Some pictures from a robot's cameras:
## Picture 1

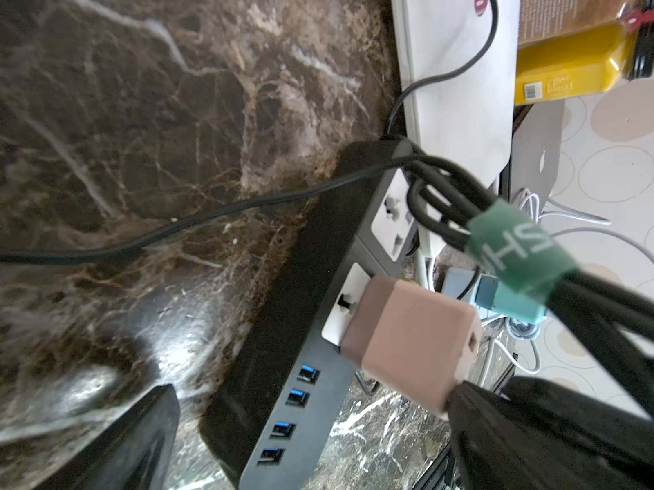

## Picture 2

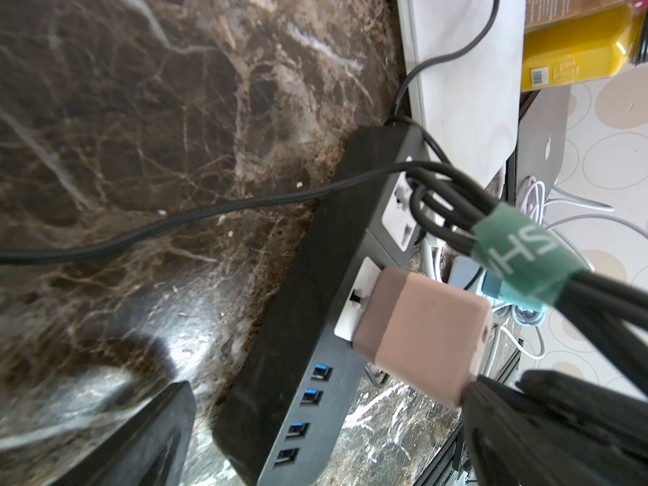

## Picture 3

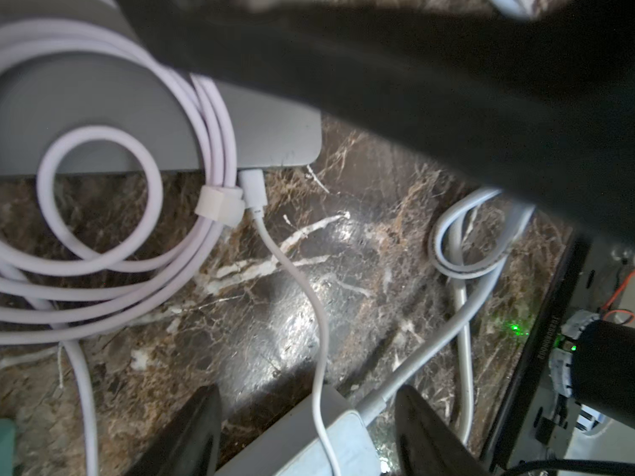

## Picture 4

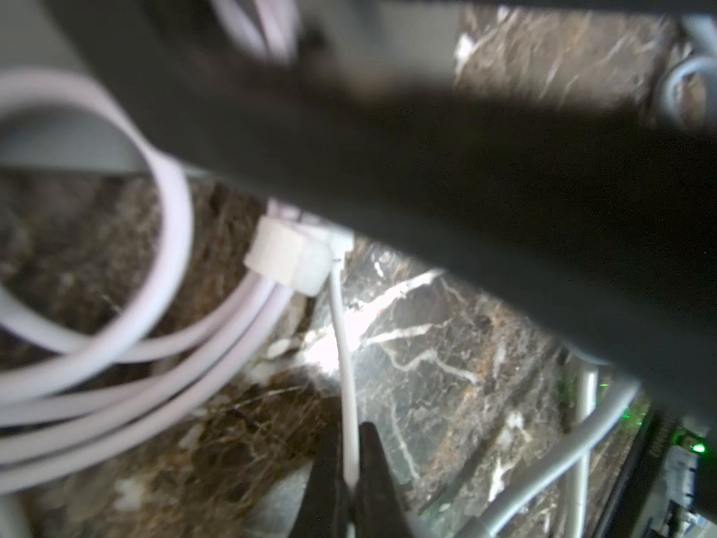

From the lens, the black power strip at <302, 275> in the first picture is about 0.125 m away.
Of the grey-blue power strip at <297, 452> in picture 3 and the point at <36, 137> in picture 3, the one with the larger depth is the grey-blue power strip at <297, 452> in picture 3.
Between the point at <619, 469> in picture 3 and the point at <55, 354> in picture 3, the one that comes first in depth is the point at <55, 354> in picture 3.
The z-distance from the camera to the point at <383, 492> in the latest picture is 0.067 m.
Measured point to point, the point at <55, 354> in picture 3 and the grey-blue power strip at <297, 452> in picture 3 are 0.106 m apart.
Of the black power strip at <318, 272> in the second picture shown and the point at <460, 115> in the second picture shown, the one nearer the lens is the black power strip at <318, 272> in the second picture shown.
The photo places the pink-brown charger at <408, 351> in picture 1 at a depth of 0.110 m.
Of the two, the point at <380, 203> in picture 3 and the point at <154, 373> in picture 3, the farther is the point at <380, 203> in picture 3.
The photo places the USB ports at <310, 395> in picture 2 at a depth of 0.115 m.
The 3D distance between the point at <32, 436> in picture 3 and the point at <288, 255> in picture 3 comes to 0.122 m.
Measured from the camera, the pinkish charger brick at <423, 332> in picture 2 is 0.109 m away.
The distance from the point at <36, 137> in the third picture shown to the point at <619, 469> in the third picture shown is 0.326 m.
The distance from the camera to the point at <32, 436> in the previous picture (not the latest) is 0.105 m.
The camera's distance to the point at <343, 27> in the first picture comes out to 0.136 m.
